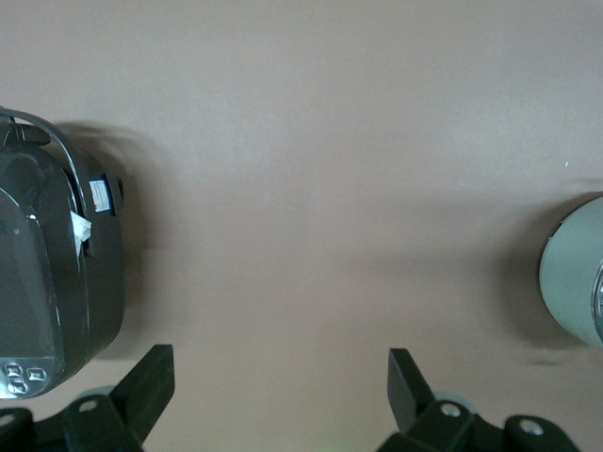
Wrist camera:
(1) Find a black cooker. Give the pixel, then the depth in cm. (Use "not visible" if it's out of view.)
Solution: (57, 273), 45.0 cm
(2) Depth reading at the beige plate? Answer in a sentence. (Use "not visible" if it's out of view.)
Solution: not visible
